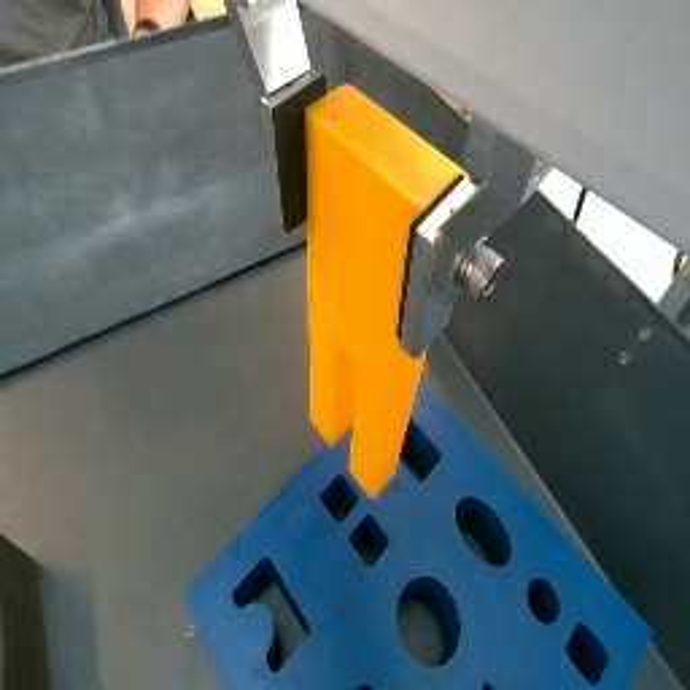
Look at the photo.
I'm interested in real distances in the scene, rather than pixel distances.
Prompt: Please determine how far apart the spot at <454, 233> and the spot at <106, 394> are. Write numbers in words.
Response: forty-one centimetres

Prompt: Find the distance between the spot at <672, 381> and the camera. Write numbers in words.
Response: twenty-nine centimetres

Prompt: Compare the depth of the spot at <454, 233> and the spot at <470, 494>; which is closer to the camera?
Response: the spot at <454, 233>

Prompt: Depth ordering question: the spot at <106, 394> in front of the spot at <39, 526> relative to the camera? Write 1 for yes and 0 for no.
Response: 0

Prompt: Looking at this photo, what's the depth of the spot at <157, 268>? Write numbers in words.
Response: forty-six centimetres

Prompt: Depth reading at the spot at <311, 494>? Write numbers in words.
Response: thirty-two centimetres

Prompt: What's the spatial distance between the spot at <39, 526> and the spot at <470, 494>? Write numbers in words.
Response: thirty-six centimetres

